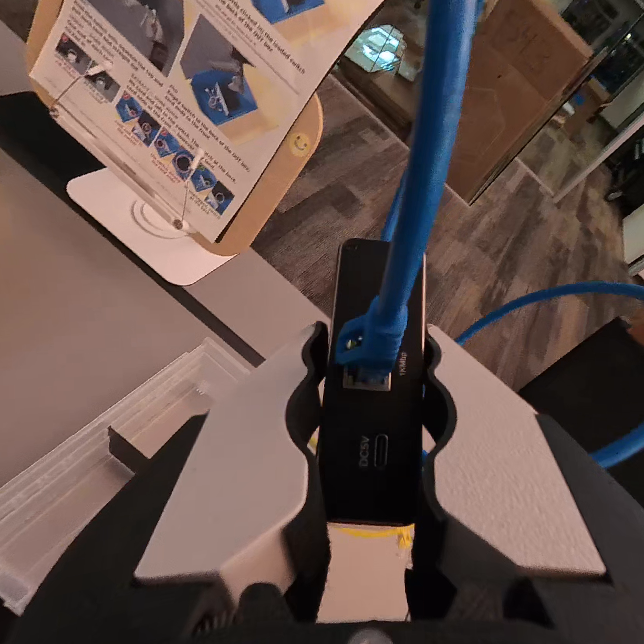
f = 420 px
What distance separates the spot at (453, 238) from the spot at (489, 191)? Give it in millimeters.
853 mm

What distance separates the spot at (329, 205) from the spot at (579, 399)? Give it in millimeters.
1618 mm

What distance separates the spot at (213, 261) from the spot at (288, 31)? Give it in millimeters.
360 mm

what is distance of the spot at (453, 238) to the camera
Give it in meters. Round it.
2.51 m

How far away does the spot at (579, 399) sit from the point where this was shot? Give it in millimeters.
769 mm

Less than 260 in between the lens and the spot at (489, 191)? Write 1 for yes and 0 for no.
1

